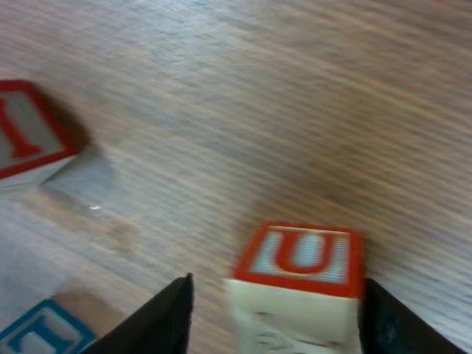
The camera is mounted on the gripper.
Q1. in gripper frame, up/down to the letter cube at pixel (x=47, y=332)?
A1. 46 mm down

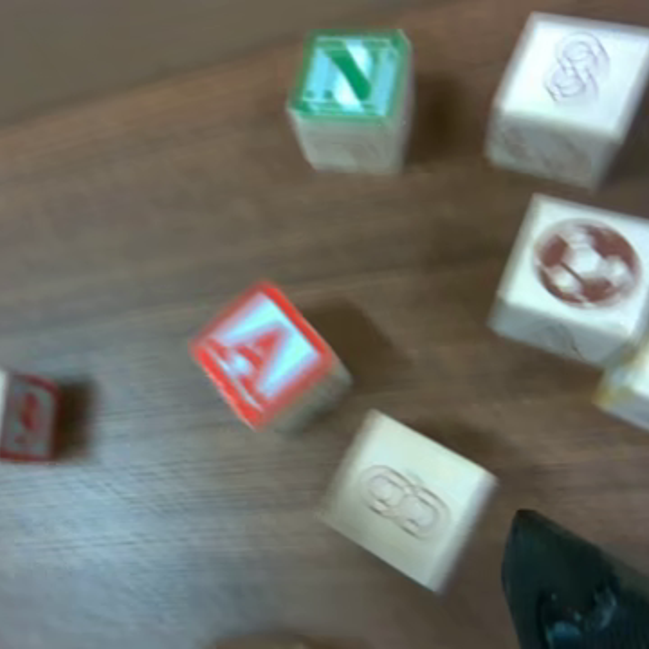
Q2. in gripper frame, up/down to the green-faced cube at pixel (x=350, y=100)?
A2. 59 mm up

